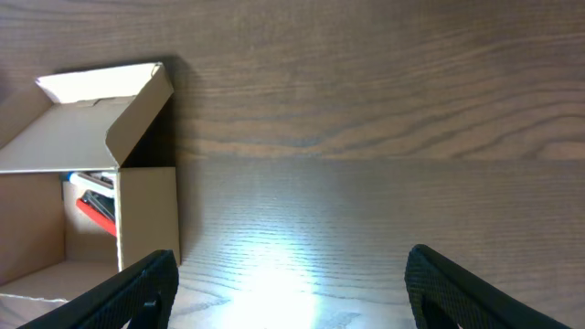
In this image, the depth of point x=570, y=23 is roughly 28.5 cm.
For point x=183, y=172 versus point x=418, y=218, the deeper object is point x=183, y=172.
Relative to the camera, point x=72, y=20 sits at a depth of 41.3 cm.
Judging by eye, point x=146, y=169 is 33.9 cm from the camera.
Point x=37, y=109 has a depth from the camera of 39.8 cm.
The range from the camera to point x=187, y=96 is 37.9 cm.
The actual distance between point x=72, y=20 and point x=187, y=96 is close to 21.2 cm.
